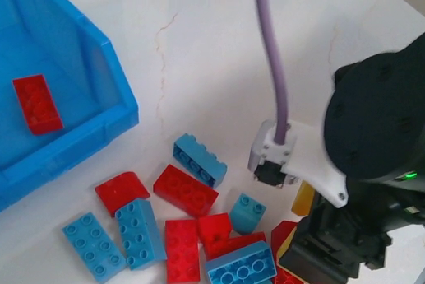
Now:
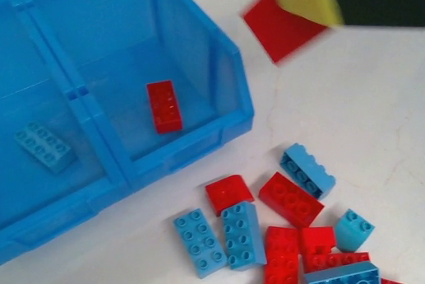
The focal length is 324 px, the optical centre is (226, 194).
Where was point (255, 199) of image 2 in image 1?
[150, 195]
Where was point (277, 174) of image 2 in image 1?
[169, 166]
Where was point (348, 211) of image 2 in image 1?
[241, 195]
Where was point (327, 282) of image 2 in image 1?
[226, 267]
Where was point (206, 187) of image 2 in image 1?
[96, 188]
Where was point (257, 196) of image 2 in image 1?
[152, 191]
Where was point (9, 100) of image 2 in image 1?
out of view
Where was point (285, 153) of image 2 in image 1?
[175, 144]
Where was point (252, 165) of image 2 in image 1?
[145, 159]
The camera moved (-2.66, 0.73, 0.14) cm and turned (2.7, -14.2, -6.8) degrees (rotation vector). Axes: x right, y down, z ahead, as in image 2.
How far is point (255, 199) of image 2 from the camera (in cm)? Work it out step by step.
Same point in image 1: (150, 195)
Lens distortion: small
Corrected for the turn = (150, 195) rotated by (-2.7, 14.2, 6.8) degrees = (231, 206)
Parallax in x = 231 - 255 = -24 px
Pixels from centre = 231 - 226 = 5 px
Depth = (focal length · move right - pixels from centre · move ahead) / parallax = (324 · (-2.66) - 5 · 0.14) / (-24) = (-861.84 - 0.7) / (-24) = -862.54 / (-24) = 35.9 cm
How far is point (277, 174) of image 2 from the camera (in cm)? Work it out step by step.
Same point in image 1: (169, 166)
Lens distortion: small
Corrected for the turn = (169, 166) rotated by (-2.7, 14.2, 6.8) degrees = (253, 180)
Parallax in x = 253 - 277 = -24 px
Pixels from centre = 253 - 226 = 27 px
Depth = (focal length · move right - pixels from centre · move ahead) / parallax = (324 · (-2.66) - 27 · 0.14) / (-24) = (-861.84 - 3.78) / (-24) = -865.62 / (-24) = 36.1 cm
